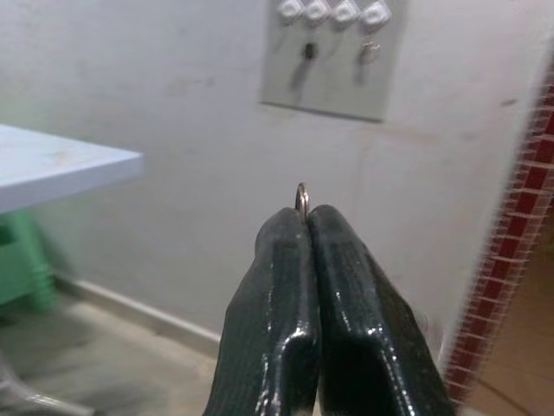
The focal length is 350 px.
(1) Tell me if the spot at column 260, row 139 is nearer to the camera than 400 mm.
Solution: no
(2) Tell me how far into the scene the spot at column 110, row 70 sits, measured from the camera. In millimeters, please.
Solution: Approximately 933 mm.
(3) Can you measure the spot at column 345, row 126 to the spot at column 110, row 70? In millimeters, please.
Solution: 648 mm or so.
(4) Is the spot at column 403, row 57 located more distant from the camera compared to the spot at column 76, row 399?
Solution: no
